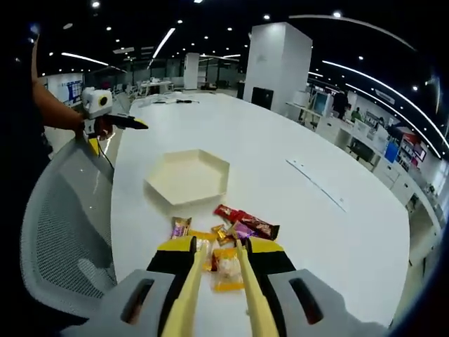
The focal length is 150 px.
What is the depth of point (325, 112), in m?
1.73
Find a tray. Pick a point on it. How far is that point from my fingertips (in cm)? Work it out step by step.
Where the fingertips would meet: pixel (234, 232), depth ≈ 12.8 cm
Tray: pixel (191, 175), depth ≈ 39.1 cm
Ahead = object depth - fingertip depth = 39.1 - 12.8 = 26.3 cm
Right of the fingertips ≈ -9.2 cm
Down from the fingertips ≈ -4.6 cm
Distance = √(ahead² + right² + down²) = √(26.3² + (-9.2)² + (-4.6)²) = 28.2 cm
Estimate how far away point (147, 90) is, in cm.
434.3
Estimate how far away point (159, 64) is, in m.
4.84
